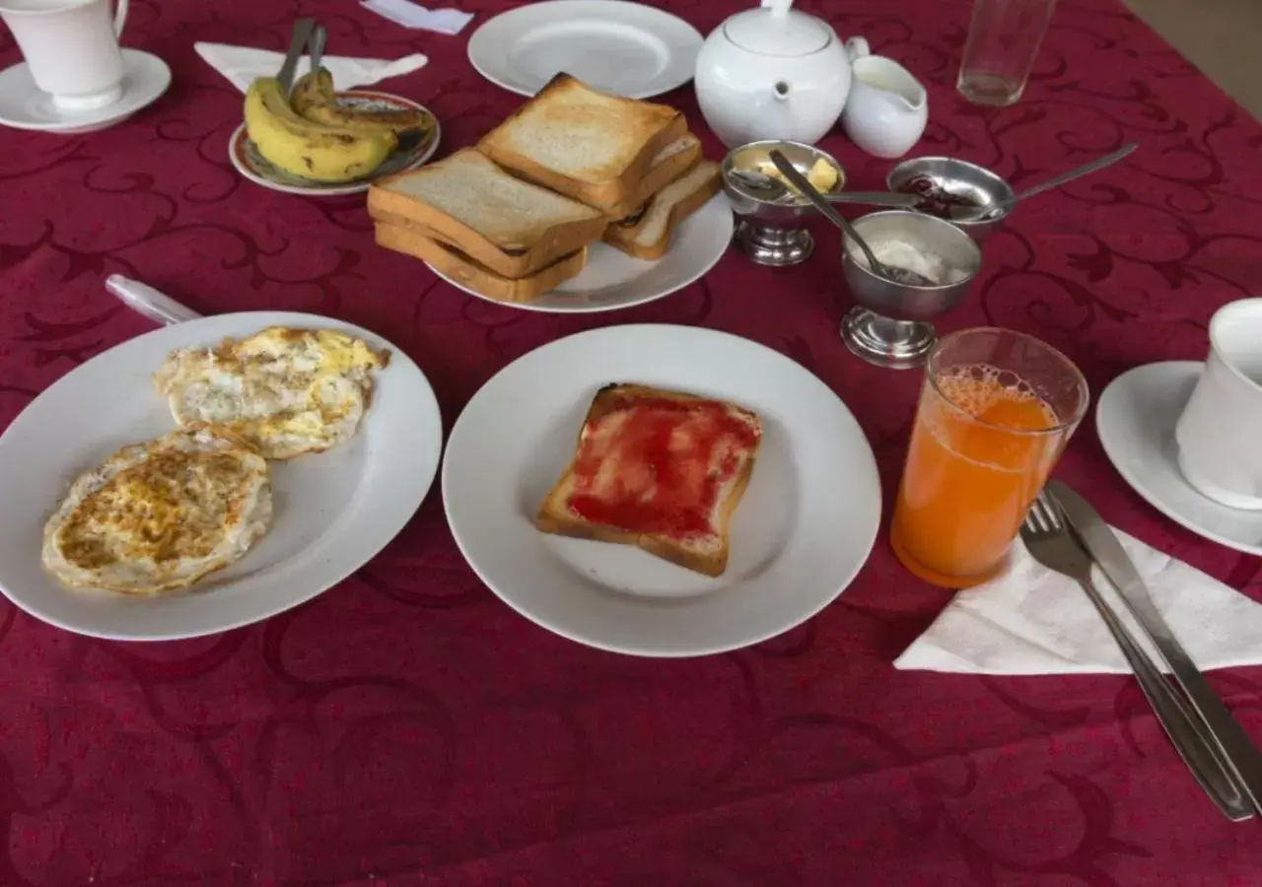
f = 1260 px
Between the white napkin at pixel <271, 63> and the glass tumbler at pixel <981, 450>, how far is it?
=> 68.6 cm
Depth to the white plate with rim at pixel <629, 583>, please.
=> 66.0 cm
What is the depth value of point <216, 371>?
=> 73.0 cm
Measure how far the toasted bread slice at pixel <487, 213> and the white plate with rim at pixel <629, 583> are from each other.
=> 31.5 cm
